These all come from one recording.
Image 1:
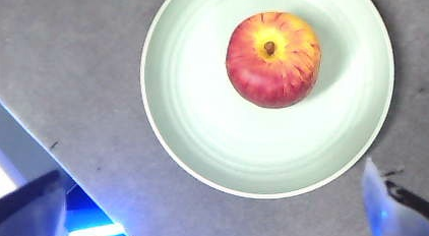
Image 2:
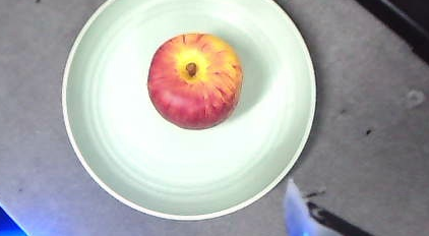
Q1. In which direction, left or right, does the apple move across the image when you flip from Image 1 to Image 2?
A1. left

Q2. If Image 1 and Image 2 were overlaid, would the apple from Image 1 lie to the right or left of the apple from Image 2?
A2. right

